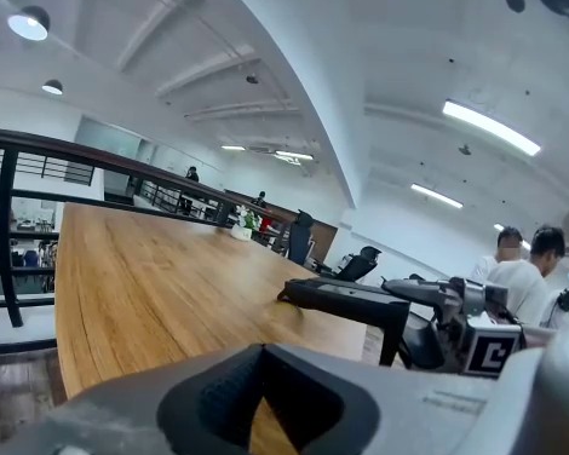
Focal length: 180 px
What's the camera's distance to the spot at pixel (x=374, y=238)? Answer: That's 195.2 in.
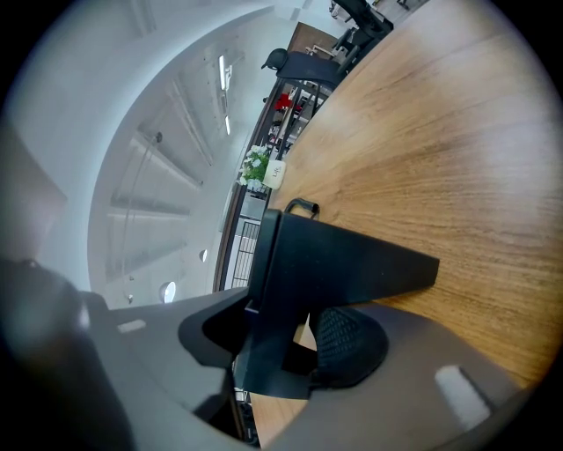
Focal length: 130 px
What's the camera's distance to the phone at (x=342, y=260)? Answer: That's 2.6 in.
